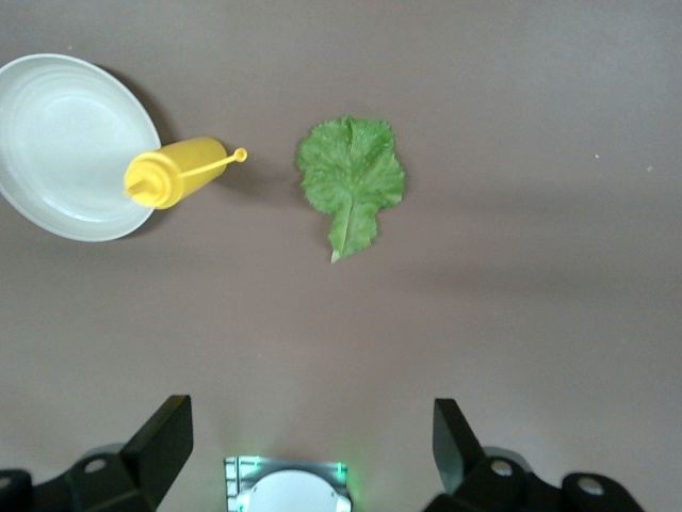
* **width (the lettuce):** 11 cm
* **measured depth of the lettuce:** 46 cm
